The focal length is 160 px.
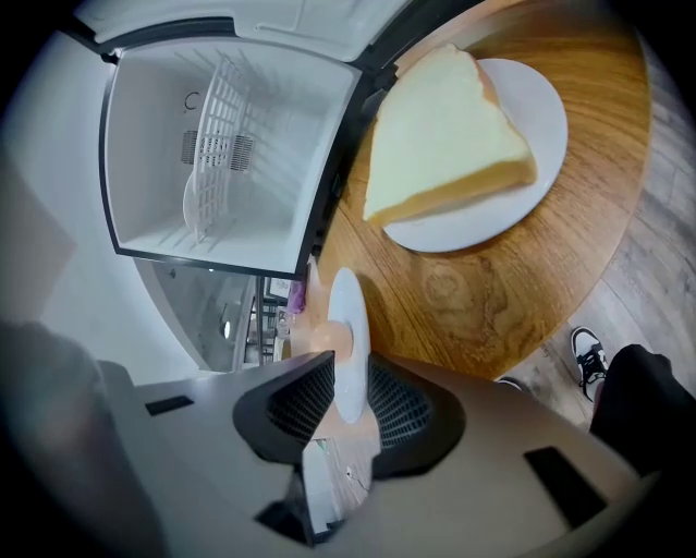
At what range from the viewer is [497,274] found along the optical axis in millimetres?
62

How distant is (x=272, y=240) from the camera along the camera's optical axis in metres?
0.390

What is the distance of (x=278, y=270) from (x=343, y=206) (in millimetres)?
185

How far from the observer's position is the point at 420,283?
0.348 feet

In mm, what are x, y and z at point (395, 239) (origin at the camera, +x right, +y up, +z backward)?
(35, 29, -117)

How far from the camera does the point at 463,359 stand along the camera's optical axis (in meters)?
0.072

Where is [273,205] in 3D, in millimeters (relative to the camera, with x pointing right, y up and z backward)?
(-209, 206, -419)

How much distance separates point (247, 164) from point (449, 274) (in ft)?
1.615

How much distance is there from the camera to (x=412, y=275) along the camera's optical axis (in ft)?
0.374

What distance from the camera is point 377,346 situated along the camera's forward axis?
0.140 m

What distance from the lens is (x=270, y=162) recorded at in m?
0.347

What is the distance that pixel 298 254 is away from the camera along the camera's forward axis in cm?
31.8

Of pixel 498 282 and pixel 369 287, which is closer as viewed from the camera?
pixel 498 282

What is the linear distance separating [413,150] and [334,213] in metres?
0.229

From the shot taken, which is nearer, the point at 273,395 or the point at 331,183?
the point at 273,395

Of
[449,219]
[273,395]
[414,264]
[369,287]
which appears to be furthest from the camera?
[369,287]

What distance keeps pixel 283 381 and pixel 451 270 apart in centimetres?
10.4

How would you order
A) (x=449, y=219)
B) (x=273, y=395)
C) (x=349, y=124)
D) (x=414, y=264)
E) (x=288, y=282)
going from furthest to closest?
(x=288, y=282) > (x=349, y=124) > (x=414, y=264) > (x=449, y=219) > (x=273, y=395)

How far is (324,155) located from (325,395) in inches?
11.45

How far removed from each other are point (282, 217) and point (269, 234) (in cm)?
7.9

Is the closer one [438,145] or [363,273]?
[438,145]

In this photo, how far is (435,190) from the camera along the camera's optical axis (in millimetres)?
67

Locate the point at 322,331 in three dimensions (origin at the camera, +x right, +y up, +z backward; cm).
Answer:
(-2.3, -4.9, -14.7)
